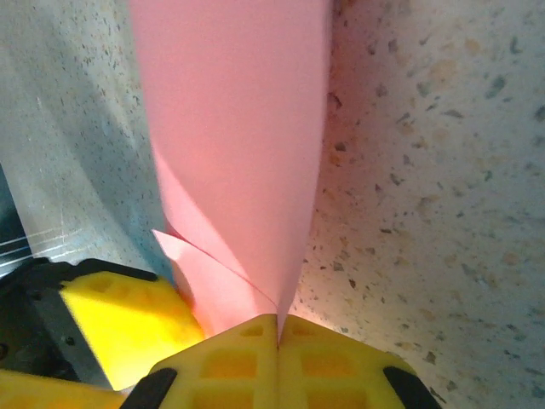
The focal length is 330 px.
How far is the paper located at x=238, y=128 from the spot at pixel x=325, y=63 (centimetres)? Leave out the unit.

3.2

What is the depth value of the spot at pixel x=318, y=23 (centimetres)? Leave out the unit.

7.2

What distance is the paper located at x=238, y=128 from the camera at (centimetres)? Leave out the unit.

9.6

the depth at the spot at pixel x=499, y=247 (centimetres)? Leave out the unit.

6.0

